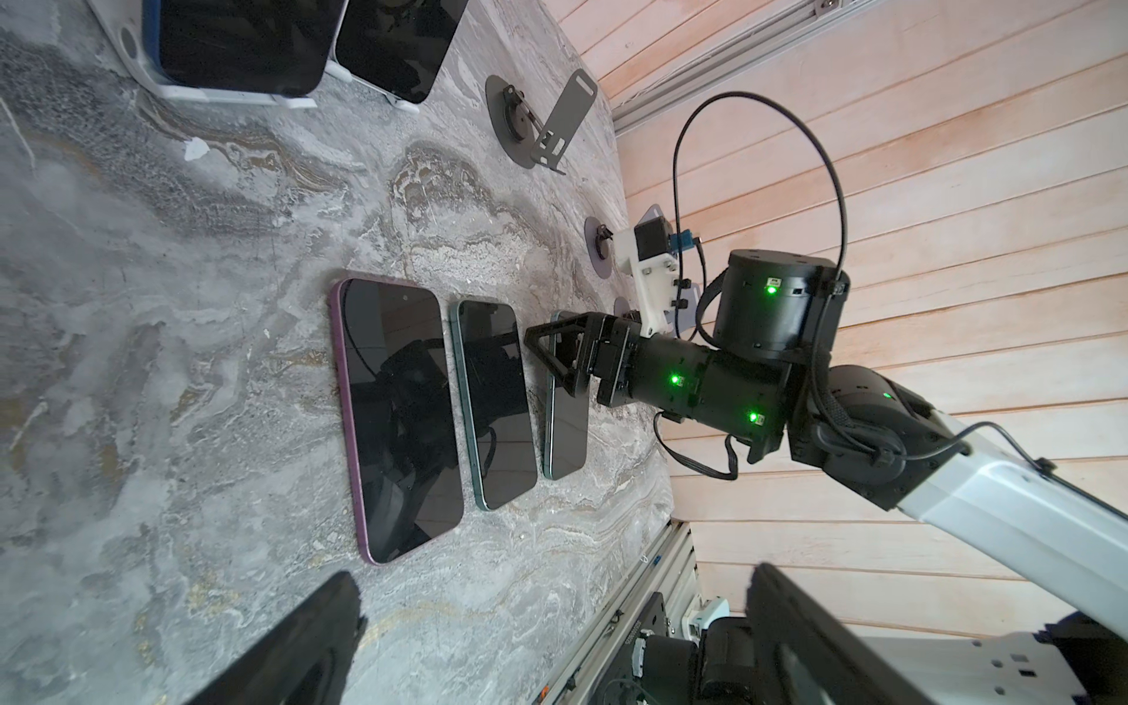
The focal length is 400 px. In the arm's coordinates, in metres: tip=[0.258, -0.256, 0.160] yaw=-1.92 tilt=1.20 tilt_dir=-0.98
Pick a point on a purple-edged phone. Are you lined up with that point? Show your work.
Purple-edged phone: at (389, 346)
Where the gripper would land if it went straight down: (256, 570)
Offset right in the picture ≈ 0.036 m
Offset up in the picture ≈ 0.109 m
Picture right, in the arm's axes = (cos(yaw), sin(yaw)) = (cos(-1.92), sin(-1.92)) = (-0.342, -0.940)
Picture up, in the arm's axes = (-sin(yaw), cos(yaw)) = (0.940, -0.342)
Move = offset right × picture right + offset up × picture up = 0.036 × (-0.342, -0.940) + 0.109 × (0.940, -0.342) = (0.090, -0.071) m
Target = tip + move = (0.258, -0.256) + (0.090, -0.071) = (0.348, -0.327) m
Distance to move = √(0.090² + (-0.071)²) = 0.115 m
Lined up (within 0.02 m)? 0.115 ≥ 0.02, so no
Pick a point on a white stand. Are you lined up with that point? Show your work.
White stand: at (135, 57)
Where the gripper would land if it went straight down: (256, 570)
Offset right in the picture ≈ -0.093 m
Offset up in the picture ≈ 0.170 m
Picture right, in the arm's axes = (cos(yaw), sin(yaw)) = (cos(-1.92), sin(-1.92)) = (-0.342, -0.940)
Picture up, in the arm's axes = (-sin(yaw), cos(yaw)) = (0.940, -0.342)
Move = offset right × picture right + offset up × picture up = -0.093 × (-0.342, -0.940) + 0.170 × (0.940, -0.342) = (0.192, 0.029) m
Target = tip + move = (0.258, -0.256) + (0.192, 0.029) = (0.450, -0.227) m
Distance to move = √(0.192² + 0.029²) = 0.194 m
Lined up (within 0.02 m)? 0.194 ≥ 0.02, so no
